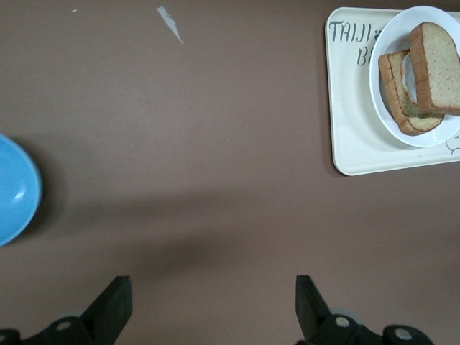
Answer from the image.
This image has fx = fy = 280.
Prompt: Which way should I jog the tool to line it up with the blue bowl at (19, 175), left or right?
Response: left

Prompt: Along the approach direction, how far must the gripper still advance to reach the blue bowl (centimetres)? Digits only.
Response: 16.4

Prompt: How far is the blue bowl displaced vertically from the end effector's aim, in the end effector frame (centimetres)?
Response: up: 4.8

